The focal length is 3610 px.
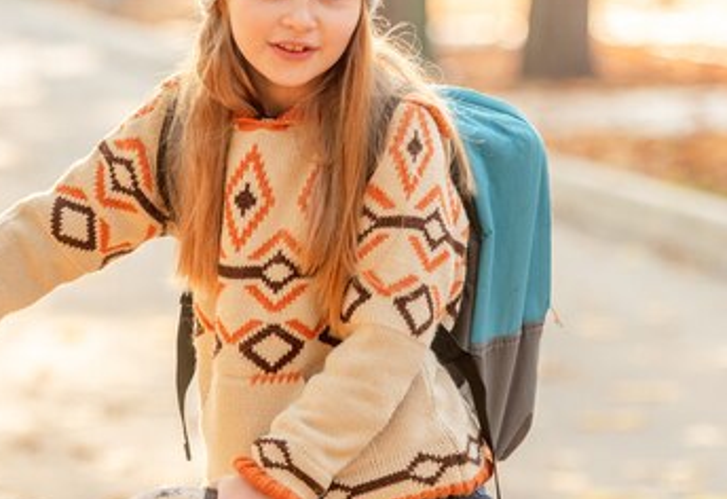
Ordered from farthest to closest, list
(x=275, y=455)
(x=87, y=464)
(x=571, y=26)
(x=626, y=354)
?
(x=571, y=26) → (x=626, y=354) → (x=87, y=464) → (x=275, y=455)

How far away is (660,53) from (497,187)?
1188 inches

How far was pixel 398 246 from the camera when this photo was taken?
4.76 m

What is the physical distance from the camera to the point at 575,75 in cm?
2987

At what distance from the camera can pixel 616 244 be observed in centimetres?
1840

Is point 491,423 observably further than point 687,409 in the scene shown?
No

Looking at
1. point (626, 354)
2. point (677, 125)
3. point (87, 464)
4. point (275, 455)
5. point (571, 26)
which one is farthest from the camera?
point (571, 26)

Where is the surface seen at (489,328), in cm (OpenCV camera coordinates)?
(18, 11, 509)

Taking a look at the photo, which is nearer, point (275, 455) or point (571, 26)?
point (275, 455)

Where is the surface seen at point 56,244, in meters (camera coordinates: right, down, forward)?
(-0.43, -0.01, 5.10)

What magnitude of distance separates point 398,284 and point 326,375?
157 millimetres

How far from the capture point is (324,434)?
4.62 metres

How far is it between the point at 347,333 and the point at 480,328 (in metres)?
0.31

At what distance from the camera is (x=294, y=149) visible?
4.92m

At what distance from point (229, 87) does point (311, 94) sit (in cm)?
11

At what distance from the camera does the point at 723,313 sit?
50.3 ft

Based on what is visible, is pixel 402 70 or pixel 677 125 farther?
pixel 677 125

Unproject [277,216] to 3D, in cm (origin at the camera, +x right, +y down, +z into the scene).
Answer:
(-12, -4, 489)

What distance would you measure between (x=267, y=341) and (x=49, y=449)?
6484 millimetres

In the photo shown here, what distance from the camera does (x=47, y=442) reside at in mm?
11433

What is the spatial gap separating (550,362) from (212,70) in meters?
8.92

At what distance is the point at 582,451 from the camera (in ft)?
38.0

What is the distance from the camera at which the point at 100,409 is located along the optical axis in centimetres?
1224
